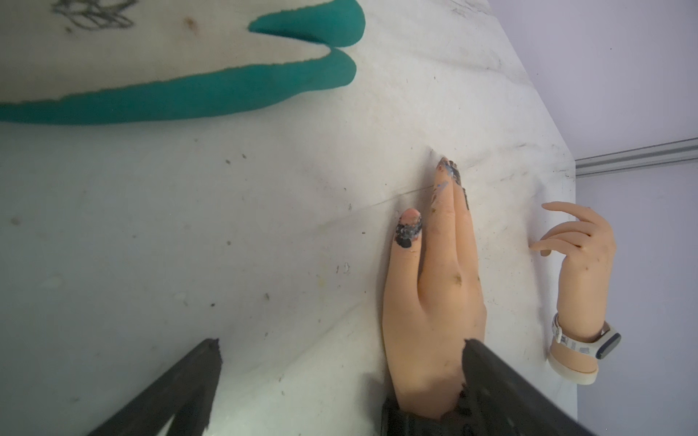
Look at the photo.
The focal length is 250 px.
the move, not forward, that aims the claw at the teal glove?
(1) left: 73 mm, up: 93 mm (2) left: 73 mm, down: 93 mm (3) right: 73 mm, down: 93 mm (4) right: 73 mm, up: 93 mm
(1)
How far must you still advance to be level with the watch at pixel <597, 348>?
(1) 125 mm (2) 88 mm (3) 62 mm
(1)
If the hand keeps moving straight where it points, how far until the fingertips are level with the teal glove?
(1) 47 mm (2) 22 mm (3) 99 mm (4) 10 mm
(2)
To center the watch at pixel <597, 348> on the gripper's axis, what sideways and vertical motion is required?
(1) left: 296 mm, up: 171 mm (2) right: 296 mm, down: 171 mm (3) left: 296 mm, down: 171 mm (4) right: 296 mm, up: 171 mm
(2)
